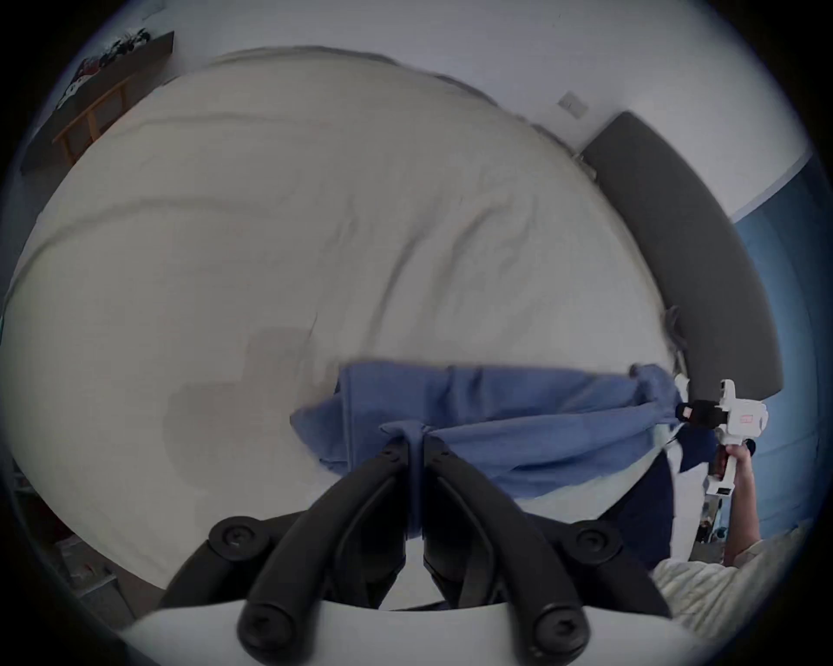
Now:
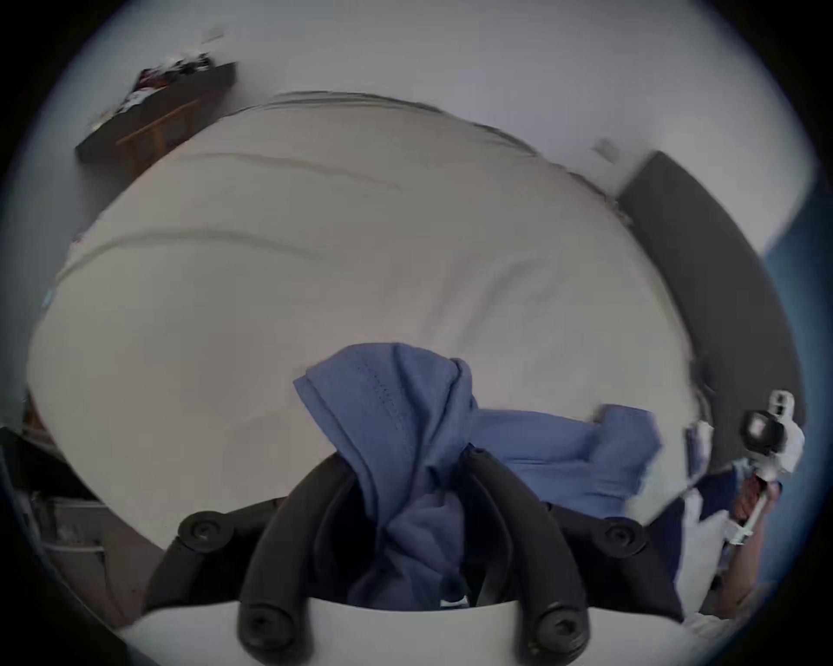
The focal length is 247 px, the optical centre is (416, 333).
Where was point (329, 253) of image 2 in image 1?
[264, 201]
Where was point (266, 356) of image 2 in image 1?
[193, 339]
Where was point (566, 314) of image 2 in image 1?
[539, 262]
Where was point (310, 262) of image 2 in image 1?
[241, 215]
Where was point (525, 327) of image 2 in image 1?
[499, 276]
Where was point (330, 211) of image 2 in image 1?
[265, 156]
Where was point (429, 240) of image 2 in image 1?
[383, 181]
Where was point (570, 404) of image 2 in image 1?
[553, 359]
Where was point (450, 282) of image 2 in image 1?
[412, 225]
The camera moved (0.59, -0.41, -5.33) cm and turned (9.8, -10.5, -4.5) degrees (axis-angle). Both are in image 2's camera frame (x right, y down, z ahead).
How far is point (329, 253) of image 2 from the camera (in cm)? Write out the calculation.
Match in image 1: (264, 201)
Lens distortion: too large to triangulate
Depth by eye ≈ 30.8 cm
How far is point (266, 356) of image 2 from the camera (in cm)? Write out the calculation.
Match in image 1: (193, 339)
Lens distortion: too large to triangulate
Depth by eye ≈ 22.7 cm
